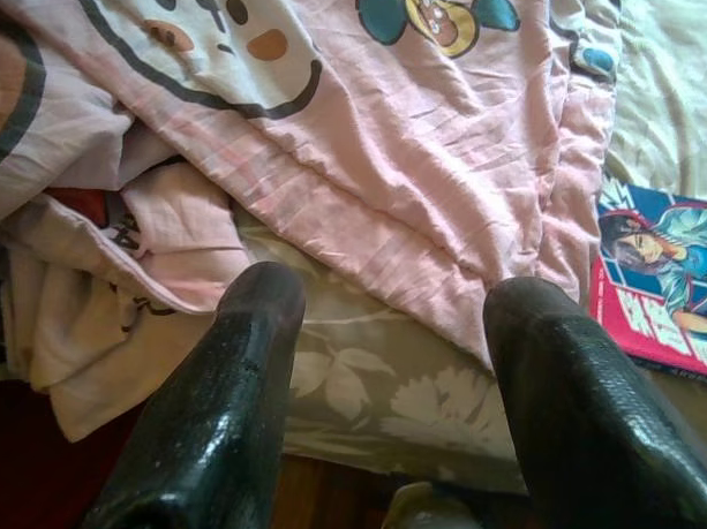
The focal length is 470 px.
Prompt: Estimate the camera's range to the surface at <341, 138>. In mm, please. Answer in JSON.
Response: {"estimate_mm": 338}

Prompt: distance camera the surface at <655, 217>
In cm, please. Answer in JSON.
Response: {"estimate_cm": 35.1}

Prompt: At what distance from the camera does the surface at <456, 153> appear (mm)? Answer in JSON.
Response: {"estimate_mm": 355}

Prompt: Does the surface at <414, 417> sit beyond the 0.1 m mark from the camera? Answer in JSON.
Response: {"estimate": true}

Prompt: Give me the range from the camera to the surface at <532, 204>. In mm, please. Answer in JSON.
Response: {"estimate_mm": 338}

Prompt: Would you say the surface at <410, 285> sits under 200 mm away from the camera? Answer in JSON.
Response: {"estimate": false}

